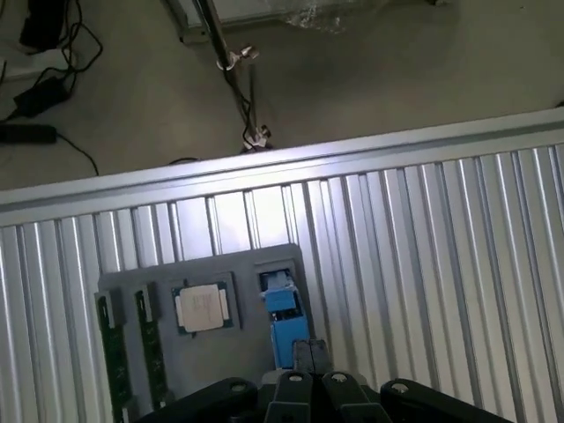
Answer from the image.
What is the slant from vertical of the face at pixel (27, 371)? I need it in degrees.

90

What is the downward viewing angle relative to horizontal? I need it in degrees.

86

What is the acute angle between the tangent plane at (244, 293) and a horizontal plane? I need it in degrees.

0

